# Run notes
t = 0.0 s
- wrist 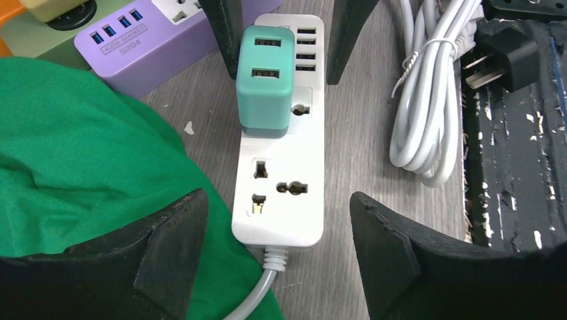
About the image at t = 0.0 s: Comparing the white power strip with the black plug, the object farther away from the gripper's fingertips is the black plug.
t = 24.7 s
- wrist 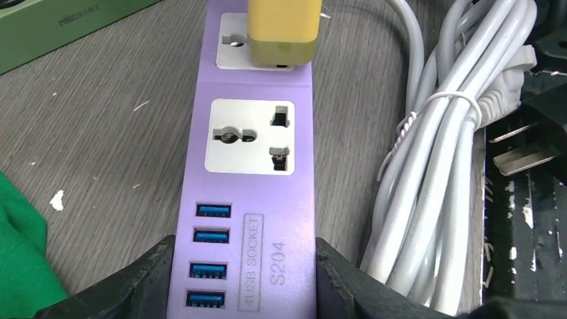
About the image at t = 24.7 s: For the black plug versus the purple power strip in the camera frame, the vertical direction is up.
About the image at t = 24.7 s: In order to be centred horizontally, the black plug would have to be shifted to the left.
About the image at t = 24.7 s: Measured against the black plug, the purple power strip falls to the left in the image.
